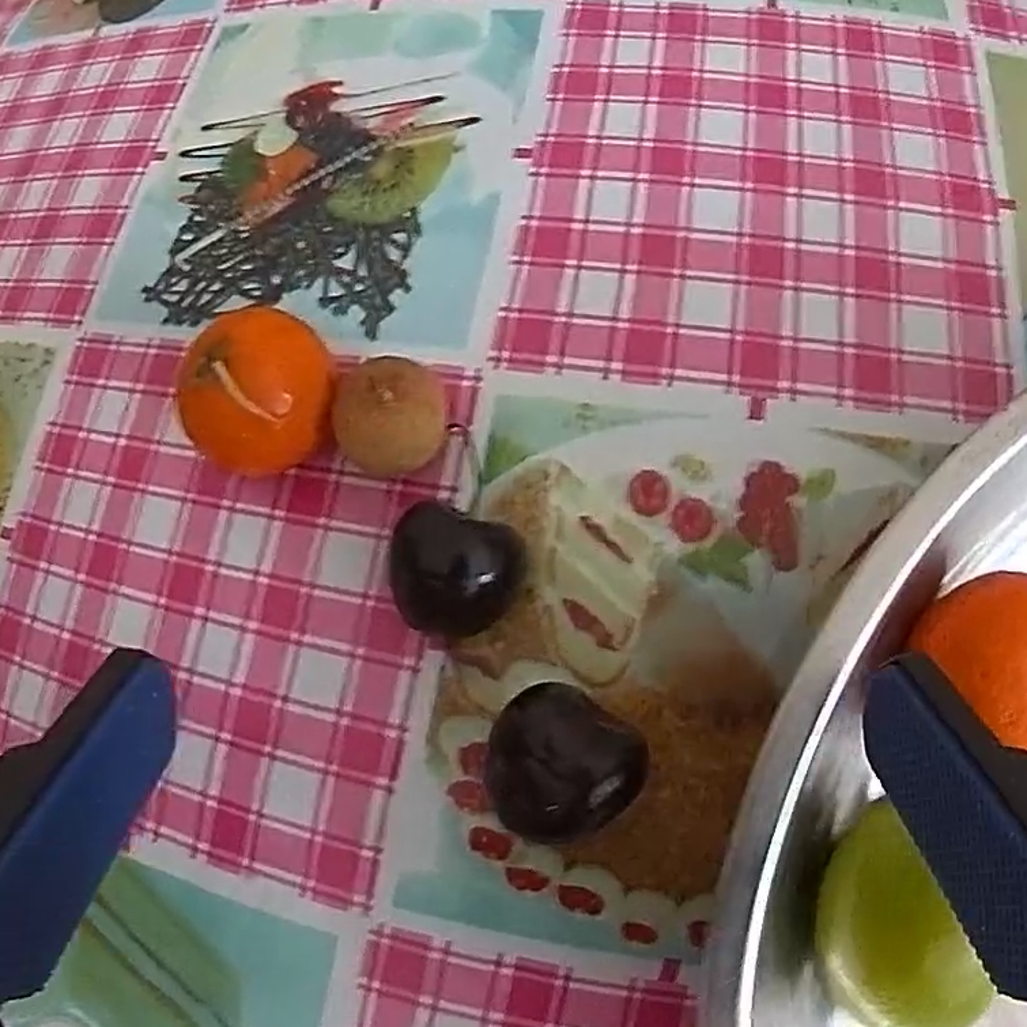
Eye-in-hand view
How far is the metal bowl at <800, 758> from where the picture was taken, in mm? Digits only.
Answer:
120
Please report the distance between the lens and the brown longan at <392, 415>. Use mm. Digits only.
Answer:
169
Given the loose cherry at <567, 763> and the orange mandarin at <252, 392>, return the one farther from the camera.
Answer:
orange mandarin
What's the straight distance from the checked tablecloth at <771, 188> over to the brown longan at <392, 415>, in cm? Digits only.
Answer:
11.0
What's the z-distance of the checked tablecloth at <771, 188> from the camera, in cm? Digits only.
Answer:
19.8
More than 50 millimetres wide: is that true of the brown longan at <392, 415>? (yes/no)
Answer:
No
